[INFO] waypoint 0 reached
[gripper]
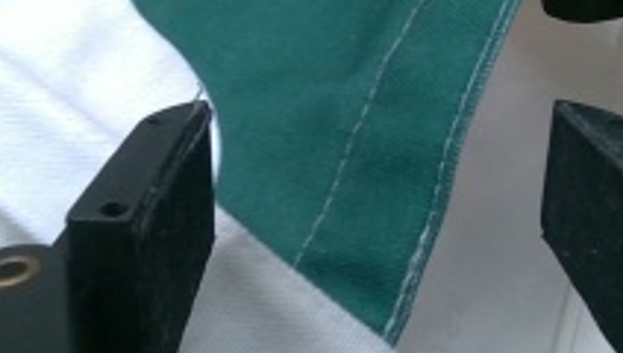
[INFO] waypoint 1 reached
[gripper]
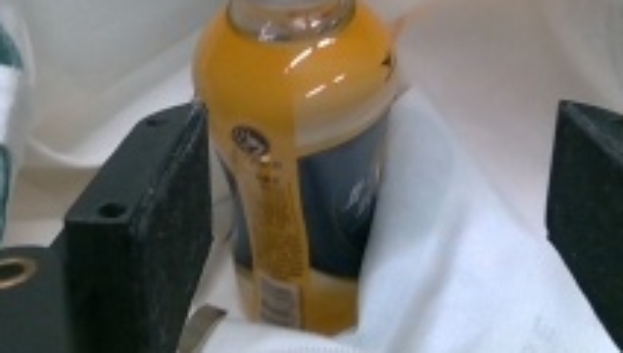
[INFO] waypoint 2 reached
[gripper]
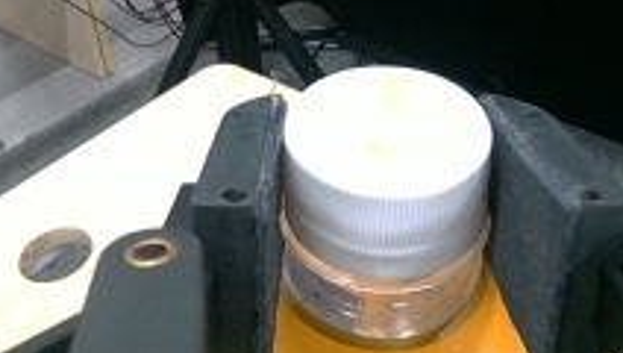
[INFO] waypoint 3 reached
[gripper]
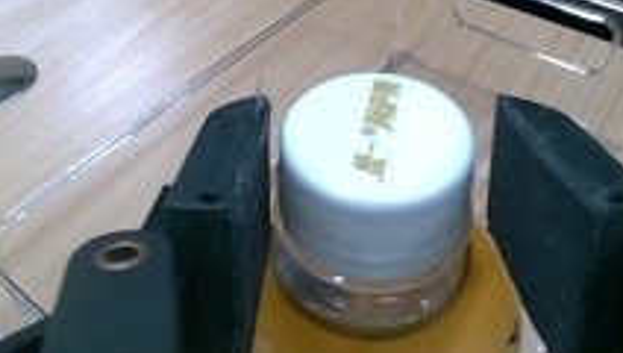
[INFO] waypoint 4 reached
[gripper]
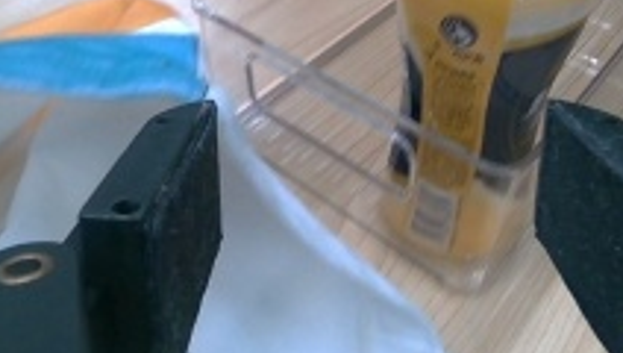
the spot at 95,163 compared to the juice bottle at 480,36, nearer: the juice bottle at 480,36
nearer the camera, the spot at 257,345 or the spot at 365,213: the spot at 257,345
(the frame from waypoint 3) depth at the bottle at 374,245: 86 mm
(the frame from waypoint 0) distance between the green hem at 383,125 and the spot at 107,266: 72 mm
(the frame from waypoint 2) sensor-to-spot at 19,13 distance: 1821 mm
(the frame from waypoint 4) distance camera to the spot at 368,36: 374 mm
